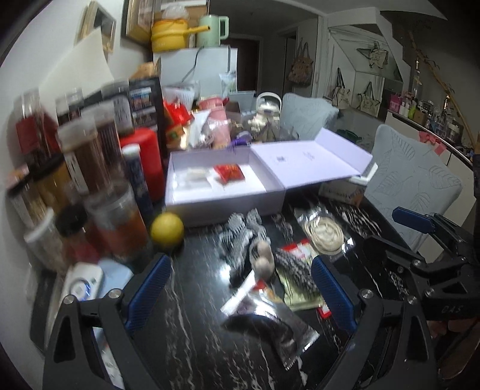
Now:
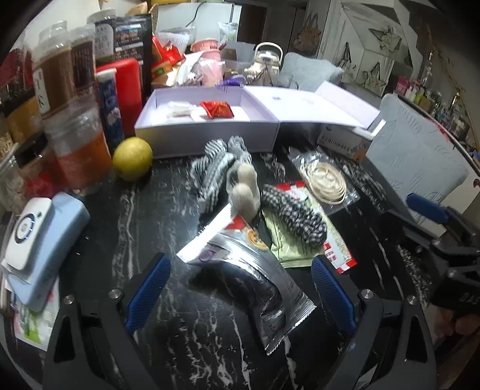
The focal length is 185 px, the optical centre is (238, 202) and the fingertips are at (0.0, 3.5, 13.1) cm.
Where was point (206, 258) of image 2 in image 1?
[241, 312]
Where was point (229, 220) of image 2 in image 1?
[254, 283]
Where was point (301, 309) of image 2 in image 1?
[308, 338]
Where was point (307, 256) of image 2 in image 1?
[311, 300]
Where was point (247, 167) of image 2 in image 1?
[264, 244]
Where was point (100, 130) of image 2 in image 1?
[136, 207]
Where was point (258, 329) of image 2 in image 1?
[279, 353]
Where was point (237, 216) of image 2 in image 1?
[259, 280]
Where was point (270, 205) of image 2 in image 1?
[282, 266]
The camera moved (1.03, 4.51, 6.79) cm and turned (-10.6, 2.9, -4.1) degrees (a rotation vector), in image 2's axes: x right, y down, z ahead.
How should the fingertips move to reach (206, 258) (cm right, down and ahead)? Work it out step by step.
Match in image 1: (241, 312)
Lens distortion: significant, but it mostly cancels in the depth
Corrected for the turn = (241, 312) rotated by (10.6, -2.9, 4.1) degrees = (226, 270)
Parallax in x = 226 - 206 = 20 px
Pixels from centre = 226 - 238 = -12 px
Depth = (focal length * move right - pixels from centre * move ahead) / parallax = (185 * 1.03 - (-12) * 6.79) / 20 = (190.55 - (-81.48)) / 20 = 272.03 / 20 = 13.6 cm
Right of the camera ~ -2.5 cm
Down from the camera ~ 4.3 cm
From the fingertips = (right, down, depth) - fingertips = (-2.5, 4.3, 13.6) - (0.0, 3.5, 13.1) = (-2.5, 0.8, 0.5) cm
If I closed now, would that point be between the fingertips? maybe
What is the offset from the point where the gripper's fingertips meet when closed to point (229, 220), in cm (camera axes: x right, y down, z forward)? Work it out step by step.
Match in image 1: (254, 283)
Lens distortion: too large to triangulate
Depth by eye ~ 16.1 cm
Right of the camera = (x - centre x) * depth / focal length = (229 - 238) * 16.1 / 185 = -0.8 cm
Down from the camera = (y - centre y) * depth / focal length = (220 - 202) * 16.1 / 185 = 1.6 cm
From the fingertips = (right, down, depth) - fingertips = (-0.8, 1.6, 16.1) - (0.0, 3.5, 13.1) = (-0.8, -1.9, 3.0) cm
If I closed now, would that point be between the fingertips? no
